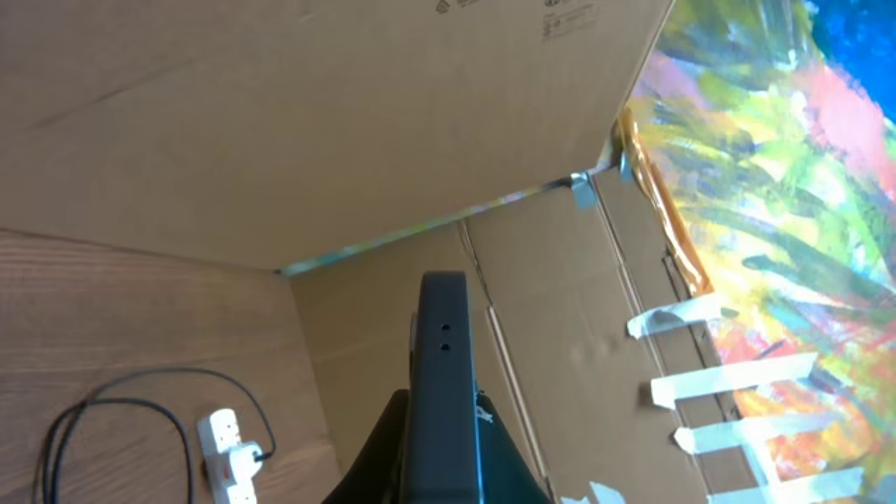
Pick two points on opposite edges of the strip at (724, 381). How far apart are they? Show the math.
Real size ≈ 33.2 cm
Endpoints: (653, 395), (814, 365)
Size in pixels = √((814 − 653)² + (395 − 365)²) = 164 px
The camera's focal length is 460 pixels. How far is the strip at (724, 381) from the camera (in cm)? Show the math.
Distance = focal length × real size ÷ size in pixels = 460 × 33.2 ÷ 164 = 93.1 cm
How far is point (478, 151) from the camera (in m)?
0.709
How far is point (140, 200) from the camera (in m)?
0.523
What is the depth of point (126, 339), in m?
0.589
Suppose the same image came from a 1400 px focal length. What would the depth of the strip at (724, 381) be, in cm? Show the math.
Distance = focal length × real size ÷ size in pixels = 1400 × 33.2 ÷ 164 = 283.4 cm
